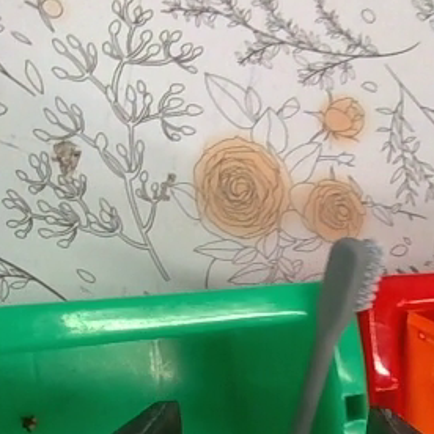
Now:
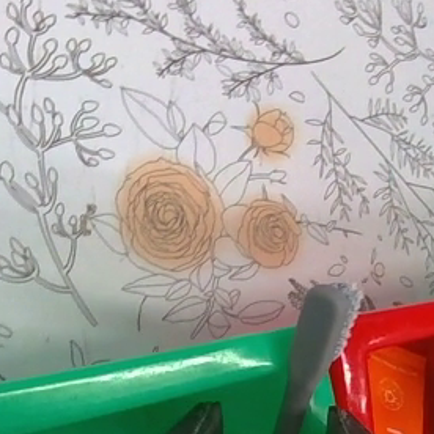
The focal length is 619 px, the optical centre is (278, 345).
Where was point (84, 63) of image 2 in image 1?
[174, 51]
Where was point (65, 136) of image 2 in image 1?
[153, 113]
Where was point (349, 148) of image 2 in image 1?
[419, 137]
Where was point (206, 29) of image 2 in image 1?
[286, 23]
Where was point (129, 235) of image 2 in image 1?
[204, 203]
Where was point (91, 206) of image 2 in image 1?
[172, 175]
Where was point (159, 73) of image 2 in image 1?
[240, 61]
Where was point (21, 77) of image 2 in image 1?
[119, 62]
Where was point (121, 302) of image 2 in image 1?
[192, 262]
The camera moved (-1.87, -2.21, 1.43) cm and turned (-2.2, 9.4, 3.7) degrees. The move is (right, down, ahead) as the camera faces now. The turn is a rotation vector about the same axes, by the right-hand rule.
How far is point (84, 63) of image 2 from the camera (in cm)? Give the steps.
Match in image 1: (174, 51)
Lens distortion: small
With the camera's turn undone = (174, 51) rotated by (2.2, -9.4, -3.7) degrees = (41, 18)
Shift in y = 18 - 63 = -45 px
Pixels from centre = 18 - 345 = -327 px
Depth = (focal length * move down - pixels from centre * move ahead) / shift = (619 * (-2.21) - (-327) * 1.43) / (-45) = (-1367.99 - (-467.61)) / (-45) = -900.38 / (-45) = 20.0 cm
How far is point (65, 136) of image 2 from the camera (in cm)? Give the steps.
Match in image 1: (153, 113)
Lens distortion: small
With the camera's turn undone = (153, 113) rotated by (2.2, -9.4, -3.7) degrees = (23, 85)
Shift in y = 85 - 136 = -51 px
Pixels from centre = 85 - 345 = -260 px
Depth = (focal length * move down - pixels from centre * move ahead) / shift = (619 * (-2.21) - (-260) * 1.43) / (-51) = (-1367.99 - (-371.8)) / (-51) = -996.19 / (-51) = 19.5 cm
